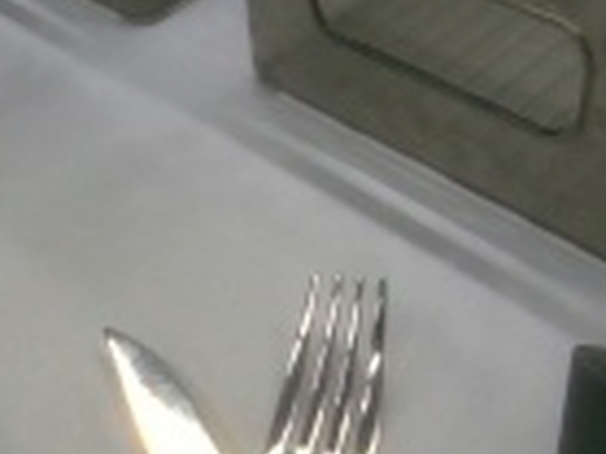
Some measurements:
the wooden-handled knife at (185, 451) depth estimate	21 centimetres.
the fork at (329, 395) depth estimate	22 centimetres.
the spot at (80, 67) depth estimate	33 centimetres.
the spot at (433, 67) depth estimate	31 centimetres.
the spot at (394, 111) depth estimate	27 centimetres.
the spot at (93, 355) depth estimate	24 centimetres.
